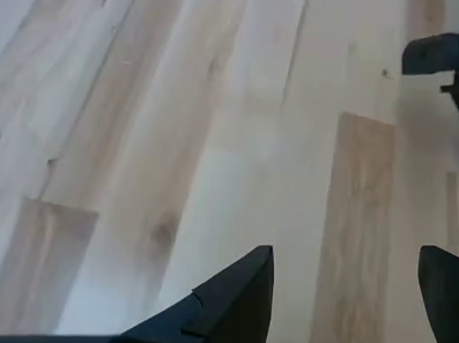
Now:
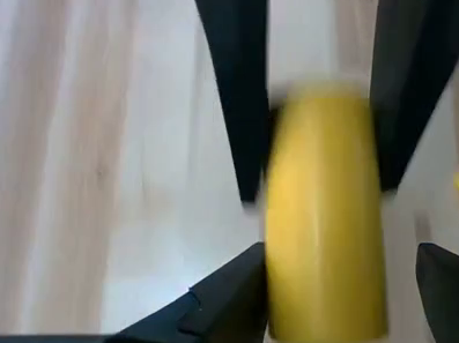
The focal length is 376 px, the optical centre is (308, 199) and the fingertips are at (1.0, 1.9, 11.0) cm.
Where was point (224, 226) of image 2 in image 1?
[312, 141]
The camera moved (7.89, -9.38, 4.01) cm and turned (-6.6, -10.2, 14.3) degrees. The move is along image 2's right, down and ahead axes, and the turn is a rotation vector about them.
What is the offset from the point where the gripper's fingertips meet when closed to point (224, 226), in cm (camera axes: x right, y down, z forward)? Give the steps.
Same point in image 1: (312, 141)
Lens distortion: small
With the camera's turn undone = (312, 141) rotated by (6.6, 10.2, -14.3) degrees = (359, 87)
Shift in y = 87 - 226 = -139 px
Pixels from centre = 87 - 199 = -112 px
Depth = (focal length * move down - pixels from centre * move ahead) / shift = (376 * (-9.38) - (-112) * 4.01) / (-139) = (-3526.88 - (-449.12)) / (-139) = -3077.76 / (-139) = 22.1 cm
Right of the camera = (x - centre x) * depth / focal length = (224 - 308) * 22.1 / 376 = -4.9 cm
Down from the camera = (y - centre y) * depth / focal length = (226 - 199) * 22.1 / 376 = 1.6 cm
From the fingertips = (right, down, depth) - fingertips = (-4.9, 1.6, 22.1) - (1.0, 1.9, 11.0) = (-5.9, -0.3, 11.1) cm
Would the fingertips close on that exact spot? no
